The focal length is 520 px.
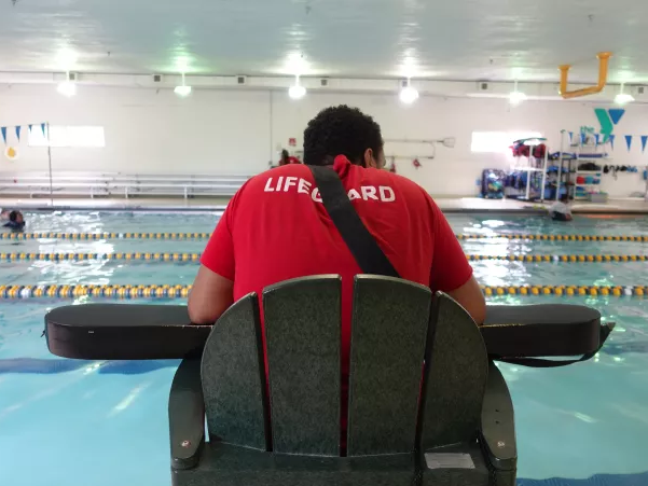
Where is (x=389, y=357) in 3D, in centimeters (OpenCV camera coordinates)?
(12, 21, 98)

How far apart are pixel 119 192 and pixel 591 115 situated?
46.4ft

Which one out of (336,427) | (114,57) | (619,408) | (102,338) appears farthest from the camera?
(114,57)

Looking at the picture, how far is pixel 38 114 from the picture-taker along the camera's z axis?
47.4 ft

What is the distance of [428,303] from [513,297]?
16.6 ft

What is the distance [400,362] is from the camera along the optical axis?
99cm

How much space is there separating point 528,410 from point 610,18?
582cm

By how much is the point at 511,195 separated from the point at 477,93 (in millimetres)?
3663

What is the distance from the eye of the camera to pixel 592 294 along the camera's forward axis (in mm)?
5656

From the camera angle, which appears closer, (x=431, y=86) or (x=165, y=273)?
(x=165, y=273)

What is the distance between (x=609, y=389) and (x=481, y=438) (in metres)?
2.99

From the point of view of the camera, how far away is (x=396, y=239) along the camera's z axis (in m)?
1.21

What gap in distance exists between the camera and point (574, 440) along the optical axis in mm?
2896

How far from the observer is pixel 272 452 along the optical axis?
107cm

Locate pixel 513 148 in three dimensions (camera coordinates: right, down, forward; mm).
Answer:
(5559, -2780, 15381)

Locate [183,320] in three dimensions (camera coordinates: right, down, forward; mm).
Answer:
(-387, 214, 1444)

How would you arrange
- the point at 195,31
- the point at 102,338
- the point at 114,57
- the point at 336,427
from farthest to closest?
the point at 114,57 > the point at 195,31 > the point at 102,338 > the point at 336,427

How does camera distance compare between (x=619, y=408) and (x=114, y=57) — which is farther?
(x=114, y=57)

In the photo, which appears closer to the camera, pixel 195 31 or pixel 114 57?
pixel 195 31

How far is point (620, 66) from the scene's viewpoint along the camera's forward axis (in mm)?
10570

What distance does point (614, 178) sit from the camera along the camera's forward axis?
53.6 feet

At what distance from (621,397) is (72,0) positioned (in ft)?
22.4

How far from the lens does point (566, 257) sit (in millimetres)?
7408
